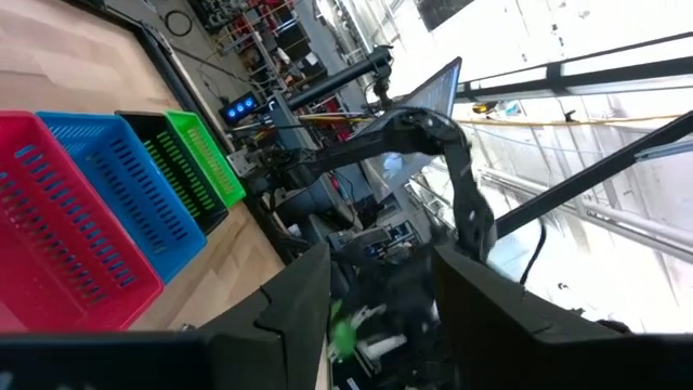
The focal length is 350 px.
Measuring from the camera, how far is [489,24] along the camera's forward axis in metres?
3.759

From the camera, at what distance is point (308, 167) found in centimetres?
76.7

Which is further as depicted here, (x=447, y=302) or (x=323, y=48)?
(x=323, y=48)

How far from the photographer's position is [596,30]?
278.3 cm

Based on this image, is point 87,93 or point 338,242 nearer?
point 87,93

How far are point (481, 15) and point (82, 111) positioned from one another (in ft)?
13.980

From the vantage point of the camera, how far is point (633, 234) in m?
3.451

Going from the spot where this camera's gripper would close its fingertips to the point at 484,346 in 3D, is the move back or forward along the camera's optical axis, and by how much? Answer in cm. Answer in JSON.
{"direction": "back", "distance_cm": 3.7}

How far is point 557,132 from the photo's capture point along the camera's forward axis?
3.804m

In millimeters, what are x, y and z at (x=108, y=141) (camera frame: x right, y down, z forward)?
(-259, -62, 374)

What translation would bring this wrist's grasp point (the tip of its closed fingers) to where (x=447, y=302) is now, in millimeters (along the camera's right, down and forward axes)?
(16, 8, -17)

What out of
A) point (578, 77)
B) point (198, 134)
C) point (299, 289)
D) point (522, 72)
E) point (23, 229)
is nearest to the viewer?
point (299, 289)

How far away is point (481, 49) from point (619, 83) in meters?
1.808

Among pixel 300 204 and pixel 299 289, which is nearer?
pixel 299 289

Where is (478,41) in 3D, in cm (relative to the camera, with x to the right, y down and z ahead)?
(149.5, -182.1, 404.6)

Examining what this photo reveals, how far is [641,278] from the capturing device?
3.596 metres

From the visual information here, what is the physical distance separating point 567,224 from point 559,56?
79.46 inches

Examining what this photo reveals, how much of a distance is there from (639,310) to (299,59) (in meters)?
4.674

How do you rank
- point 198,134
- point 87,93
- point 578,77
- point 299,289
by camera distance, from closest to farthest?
point 299,289
point 87,93
point 198,134
point 578,77

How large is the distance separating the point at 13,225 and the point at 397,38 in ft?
16.355

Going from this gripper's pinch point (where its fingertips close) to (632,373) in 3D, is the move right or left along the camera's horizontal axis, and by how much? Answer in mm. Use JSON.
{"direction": "right", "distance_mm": 22}

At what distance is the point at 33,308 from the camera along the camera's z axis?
0.247 metres

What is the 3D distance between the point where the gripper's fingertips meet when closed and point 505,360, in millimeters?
49

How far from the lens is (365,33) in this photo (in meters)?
4.706

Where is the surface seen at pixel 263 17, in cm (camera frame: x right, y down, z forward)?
(-101.0, -213.0, 411.1)

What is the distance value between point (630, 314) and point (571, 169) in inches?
69.16

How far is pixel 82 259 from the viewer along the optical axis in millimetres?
275
